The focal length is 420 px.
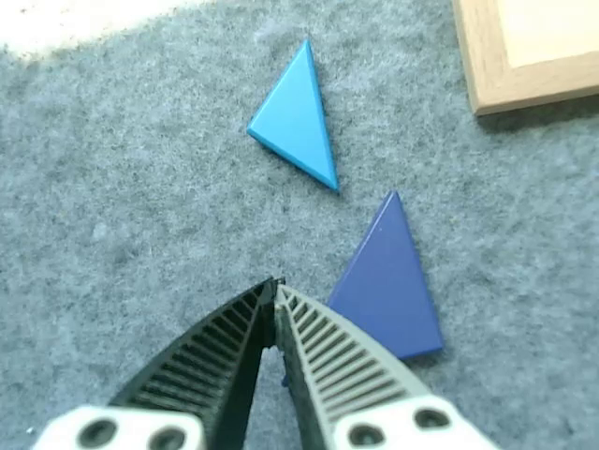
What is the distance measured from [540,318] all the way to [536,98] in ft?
0.20

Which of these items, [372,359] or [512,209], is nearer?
[372,359]

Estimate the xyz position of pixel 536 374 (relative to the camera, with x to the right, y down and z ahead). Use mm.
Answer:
(67, 42, 119)

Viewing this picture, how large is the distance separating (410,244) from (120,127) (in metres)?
0.11

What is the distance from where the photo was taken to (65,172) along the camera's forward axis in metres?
0.15

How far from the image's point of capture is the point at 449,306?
0.12 meters

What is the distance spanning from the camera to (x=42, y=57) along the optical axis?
0.16 meters

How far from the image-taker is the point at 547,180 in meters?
0.12

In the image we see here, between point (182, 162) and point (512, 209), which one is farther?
point (182, 162)

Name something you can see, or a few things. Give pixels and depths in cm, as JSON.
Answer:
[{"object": "dark blue triangle", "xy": [388, 282], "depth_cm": 11.9}, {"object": "light blue triangle", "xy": [295, 116], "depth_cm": 12.8}]

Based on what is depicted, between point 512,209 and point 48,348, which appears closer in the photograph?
point 512,209

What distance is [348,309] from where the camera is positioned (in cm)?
12.1

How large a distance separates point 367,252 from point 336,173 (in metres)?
0.03

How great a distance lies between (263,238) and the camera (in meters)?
0.14

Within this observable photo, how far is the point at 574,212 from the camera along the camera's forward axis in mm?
120

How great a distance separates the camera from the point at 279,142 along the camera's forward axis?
0.422ft

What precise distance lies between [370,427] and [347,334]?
0.03 meters

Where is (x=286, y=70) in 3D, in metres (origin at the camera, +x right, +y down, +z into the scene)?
(-0.004, -0.047, 0.130)
